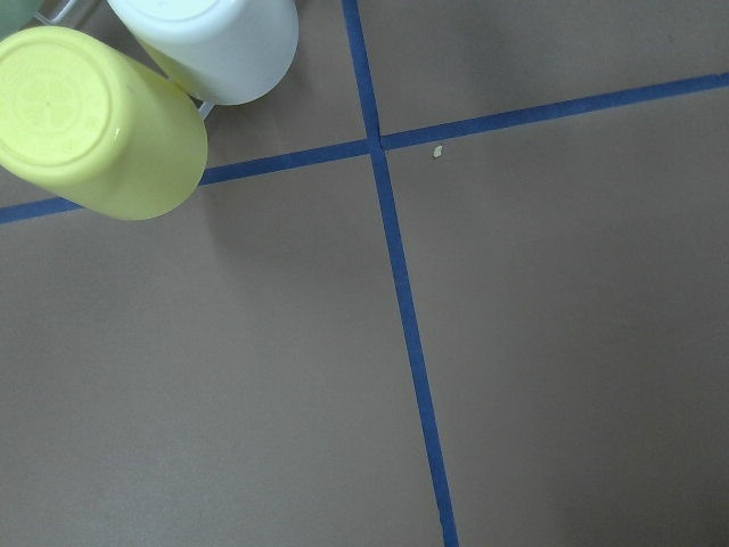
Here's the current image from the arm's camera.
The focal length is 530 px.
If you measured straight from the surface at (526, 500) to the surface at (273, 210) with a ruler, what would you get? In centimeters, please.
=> Around 26.4 cm, point to point.
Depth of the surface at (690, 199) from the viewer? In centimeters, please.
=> It's about 35.7 cm away.
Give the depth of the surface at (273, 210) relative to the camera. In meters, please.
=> The surface at (273, 210) sits about 0.350 m away.
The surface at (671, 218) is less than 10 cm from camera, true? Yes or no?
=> no
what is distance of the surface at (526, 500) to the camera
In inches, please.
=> Maybe 14.4 in.
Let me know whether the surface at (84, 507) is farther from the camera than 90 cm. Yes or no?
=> no
